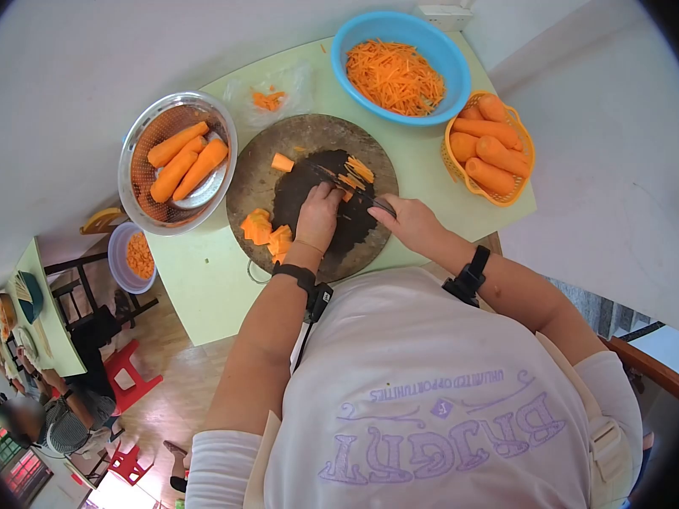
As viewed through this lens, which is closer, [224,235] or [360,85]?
[360,85]

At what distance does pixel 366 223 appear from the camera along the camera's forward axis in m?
0.505

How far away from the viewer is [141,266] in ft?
3.007

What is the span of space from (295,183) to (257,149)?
107mm

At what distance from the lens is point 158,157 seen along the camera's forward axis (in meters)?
0.434

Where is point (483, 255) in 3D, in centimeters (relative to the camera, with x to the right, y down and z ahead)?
(20.7, 0.2, 33.4)

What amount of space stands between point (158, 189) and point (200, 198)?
106 millimetres

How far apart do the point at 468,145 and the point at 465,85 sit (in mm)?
147

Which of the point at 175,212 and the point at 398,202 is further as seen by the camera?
the point at 175,212

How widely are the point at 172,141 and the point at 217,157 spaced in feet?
0.383

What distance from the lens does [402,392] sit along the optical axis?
0.174 meters

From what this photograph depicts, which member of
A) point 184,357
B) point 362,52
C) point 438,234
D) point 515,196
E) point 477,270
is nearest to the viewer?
point 477,270

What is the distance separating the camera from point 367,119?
529 mm

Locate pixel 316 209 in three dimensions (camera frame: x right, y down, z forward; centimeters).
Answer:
(-3.7, -7.4, 42.2)

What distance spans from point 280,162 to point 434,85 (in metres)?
0.382

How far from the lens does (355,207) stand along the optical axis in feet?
1.635

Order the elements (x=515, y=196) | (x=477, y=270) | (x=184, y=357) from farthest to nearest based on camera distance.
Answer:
(x=184, y=357)
(x=515, y=196)
(x=477, y=270)

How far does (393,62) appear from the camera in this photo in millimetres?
402

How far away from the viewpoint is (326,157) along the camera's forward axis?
484mm

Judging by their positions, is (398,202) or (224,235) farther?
(224,235)

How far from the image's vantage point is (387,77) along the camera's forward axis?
0.401m

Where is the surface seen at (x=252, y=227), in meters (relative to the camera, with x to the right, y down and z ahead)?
(-0.161, -0.050, 0.461)

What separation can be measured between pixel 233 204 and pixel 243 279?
0.169 metres
